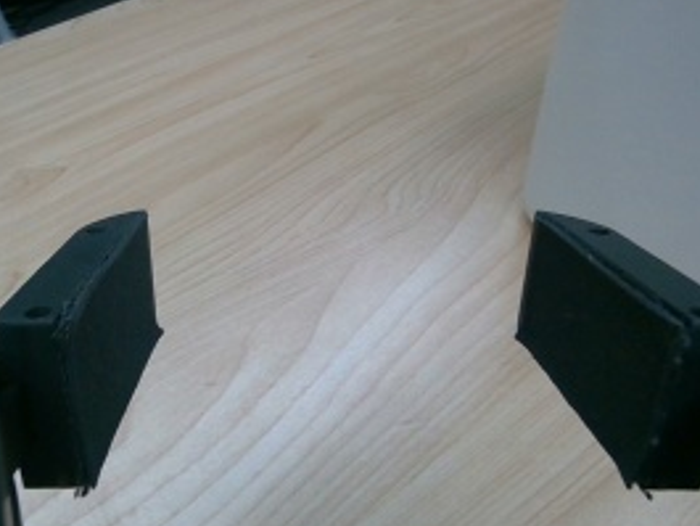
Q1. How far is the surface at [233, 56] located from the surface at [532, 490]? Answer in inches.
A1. Somewhere around 12.5 inches.

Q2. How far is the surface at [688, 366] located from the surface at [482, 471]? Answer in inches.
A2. Somewhere around 5.4 inches.

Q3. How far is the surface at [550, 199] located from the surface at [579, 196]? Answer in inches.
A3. Somewhere around 0.6 inches.

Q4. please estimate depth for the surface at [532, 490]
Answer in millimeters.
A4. 195 millimeters from the camera.

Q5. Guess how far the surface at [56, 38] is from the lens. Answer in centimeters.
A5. The depth is 40.6 centimeters.

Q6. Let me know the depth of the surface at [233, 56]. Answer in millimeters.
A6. I'd estimate 381 millimeters.

